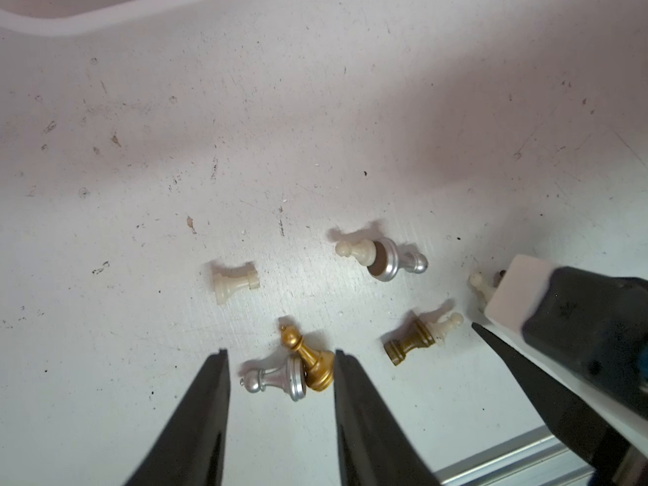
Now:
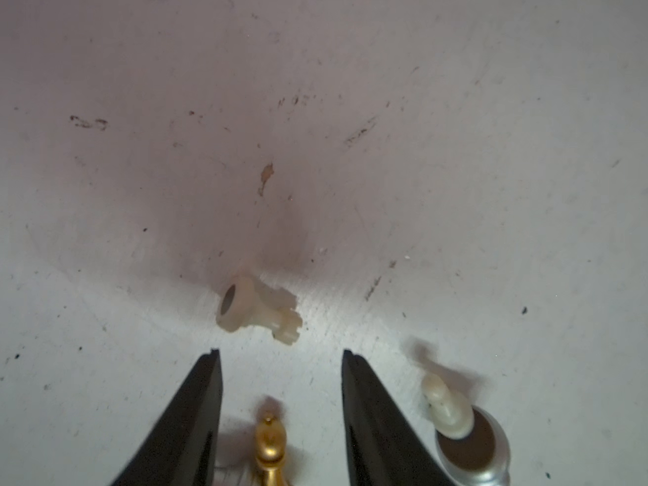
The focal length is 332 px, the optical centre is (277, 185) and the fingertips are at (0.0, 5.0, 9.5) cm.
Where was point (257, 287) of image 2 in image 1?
[225, 273]
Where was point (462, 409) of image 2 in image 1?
[365, 247]
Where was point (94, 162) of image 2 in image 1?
[116, 282]
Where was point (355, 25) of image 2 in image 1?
[172, 129]
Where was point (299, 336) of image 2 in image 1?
[265, 279]
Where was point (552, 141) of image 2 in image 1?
[305, 89]
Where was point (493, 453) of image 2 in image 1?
[386, 256]
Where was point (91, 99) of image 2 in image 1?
[93, 258]
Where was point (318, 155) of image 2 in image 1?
[205, 194]
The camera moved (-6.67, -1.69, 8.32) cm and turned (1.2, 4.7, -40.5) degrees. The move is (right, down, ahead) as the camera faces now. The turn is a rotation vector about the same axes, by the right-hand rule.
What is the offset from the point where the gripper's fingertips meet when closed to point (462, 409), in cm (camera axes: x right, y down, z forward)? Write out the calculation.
In image 1: (365, 247)
Lens distortion: small
Without the rotation = (365, 247) rotated by (-1.2, -4.7, 40.5) degrees = (276, 286)
Shift in x = 276 - 462 = -186 px
Pixels from centre = 276 - 277 = -1 px
Depth = (focal length * move right - pixels from centre * move ahead) / shift = (332 * (-6.67) - (-1) * 8.32) / (-186) = (-2214.44 - (-8.32)) / (-186) = -2206.12 / (-186) = 11.9 cm
Right of the camera ≈ 6.7 cm
Down from the camera ≈ 7.6 cm
From the fingertips = (right, down, depth) - fingertips = (6.7, 7.6, 11.9) - (0.0, 5.0, 9.5) = (6.7, 2.6, 2.4) cm
Between the fingers? no
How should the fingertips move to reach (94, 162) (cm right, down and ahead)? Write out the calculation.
In image 1: (116, 282)
Lens distortion: small, but non-square pixels can throw off triangulation
Depth by eye ≈ 10.9 cm
Right of the camera = (x - centre x) * depth / focal length = (94 - 277) * 10.9 / 332 = -6.0 cm
Down from the camera = (y - centre y) * depth / focal length = (162 - 185) * 10.9 / 332 = -0.8 cm
From the fingertips = (right, down, depth) - fingertips = (-6.0, -0.8, 10.9) - (0.0, 5.0, 9.5) = (-6.0, -5.8, 1.4) cm
Between the fingers? no
